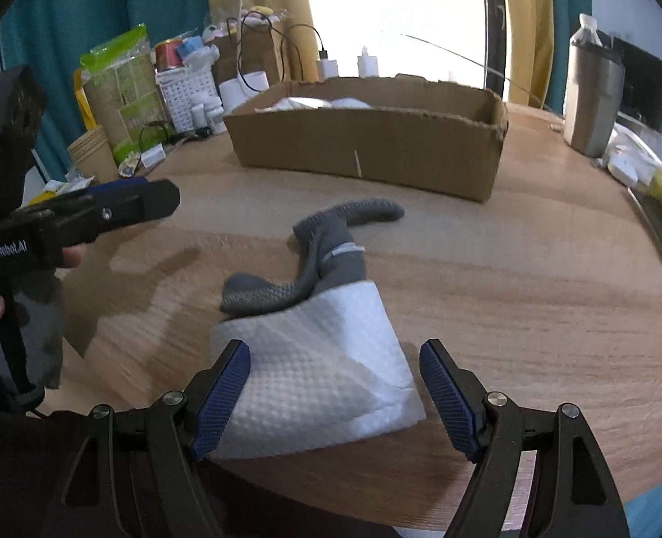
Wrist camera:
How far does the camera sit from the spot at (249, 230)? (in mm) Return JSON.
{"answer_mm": 213}
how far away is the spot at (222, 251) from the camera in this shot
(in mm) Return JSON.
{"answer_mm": 201}
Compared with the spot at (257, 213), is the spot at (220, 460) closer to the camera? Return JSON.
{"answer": true}
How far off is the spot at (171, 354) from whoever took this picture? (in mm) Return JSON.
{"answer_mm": 147}
